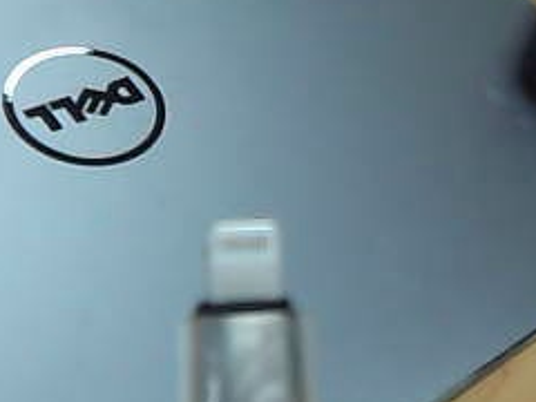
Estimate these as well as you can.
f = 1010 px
Query: After exchanging the two side halves of this picture, would the left half contain the round Dell logo?
a. no
b. yes
Result: a
Query: Suppose the image were accidentally flipped top-to-bottom. On which side of centre would the round Dell logo then be, left or right?
a. left
b. right
Result: a
